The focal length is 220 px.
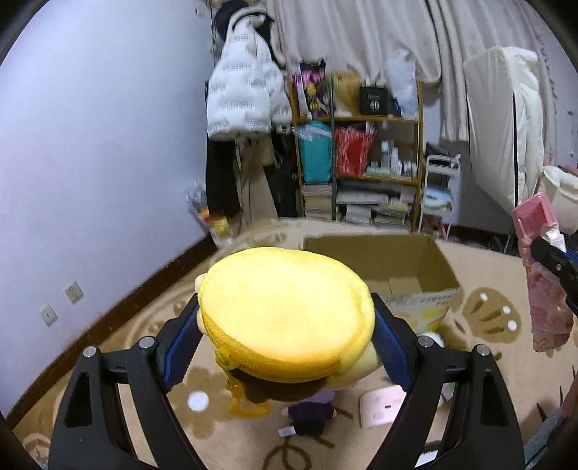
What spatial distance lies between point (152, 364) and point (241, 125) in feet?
3.160

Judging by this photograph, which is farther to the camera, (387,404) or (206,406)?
(206,406)

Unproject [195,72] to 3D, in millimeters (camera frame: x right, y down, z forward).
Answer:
(-583, -1057, 1067)

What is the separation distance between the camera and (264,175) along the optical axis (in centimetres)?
124.1

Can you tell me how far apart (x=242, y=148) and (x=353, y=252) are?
948 millimetres

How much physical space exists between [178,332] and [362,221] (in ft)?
4.200

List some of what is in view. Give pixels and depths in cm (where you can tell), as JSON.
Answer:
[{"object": "carpet", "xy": [518, 379]}, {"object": "open cardboard box", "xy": [426, 267], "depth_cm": 37.1}, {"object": "dark plush toy", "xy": [310, 419], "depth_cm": 19.8}, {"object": "yellow plush pouch", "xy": [285, 310], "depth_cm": 8.7}]

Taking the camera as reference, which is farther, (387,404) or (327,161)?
(327,161)

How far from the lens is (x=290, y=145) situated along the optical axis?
4.329ft

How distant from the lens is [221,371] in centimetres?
29.2

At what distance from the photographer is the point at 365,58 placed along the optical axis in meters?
0.897

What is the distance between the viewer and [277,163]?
1.324 metres

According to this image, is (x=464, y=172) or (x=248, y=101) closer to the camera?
(x=248, y=101)

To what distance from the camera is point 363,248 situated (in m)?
0.394

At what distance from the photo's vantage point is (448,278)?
0.935ft

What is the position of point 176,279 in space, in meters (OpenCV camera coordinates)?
(-0.685, 0.271, 1.263)

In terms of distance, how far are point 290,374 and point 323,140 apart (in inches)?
44.88

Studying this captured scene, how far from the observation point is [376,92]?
0.892 m
